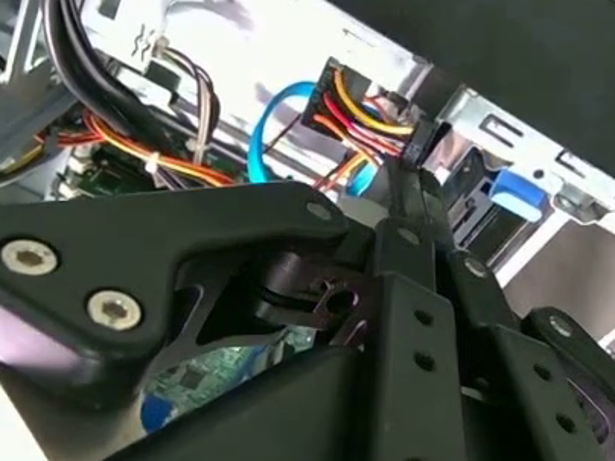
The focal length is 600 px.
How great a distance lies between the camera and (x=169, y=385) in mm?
473

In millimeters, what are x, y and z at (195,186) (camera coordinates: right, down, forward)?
(-53, -21, 294)

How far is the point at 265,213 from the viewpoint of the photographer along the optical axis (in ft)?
0.345

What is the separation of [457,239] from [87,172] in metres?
0.232

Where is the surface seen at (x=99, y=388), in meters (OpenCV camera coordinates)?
(-0.024, 0.018, 0.071)

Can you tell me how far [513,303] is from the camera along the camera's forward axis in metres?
0.314

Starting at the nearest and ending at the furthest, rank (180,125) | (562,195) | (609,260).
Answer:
(562,195) < (609,260) < (180,125)

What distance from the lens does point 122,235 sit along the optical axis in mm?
85

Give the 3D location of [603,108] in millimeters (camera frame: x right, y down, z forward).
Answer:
(75, -31, 148)

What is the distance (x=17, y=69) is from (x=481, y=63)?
179mm

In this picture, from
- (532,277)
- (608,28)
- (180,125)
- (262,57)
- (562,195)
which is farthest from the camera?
(180,125)

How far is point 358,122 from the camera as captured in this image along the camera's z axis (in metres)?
0.171

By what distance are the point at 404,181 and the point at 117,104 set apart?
145mm

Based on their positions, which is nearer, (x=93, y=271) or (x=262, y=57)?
(x=93, y=271)

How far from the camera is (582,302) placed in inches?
9.99

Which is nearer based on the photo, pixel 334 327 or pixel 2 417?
pixel 2 417

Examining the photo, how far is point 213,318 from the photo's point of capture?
4.27 inches

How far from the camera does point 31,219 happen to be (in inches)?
3.15

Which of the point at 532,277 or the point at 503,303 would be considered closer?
the point at 503,303

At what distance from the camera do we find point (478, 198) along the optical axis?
0.190 metres

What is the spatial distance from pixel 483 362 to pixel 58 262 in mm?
68

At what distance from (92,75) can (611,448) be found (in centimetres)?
20.4
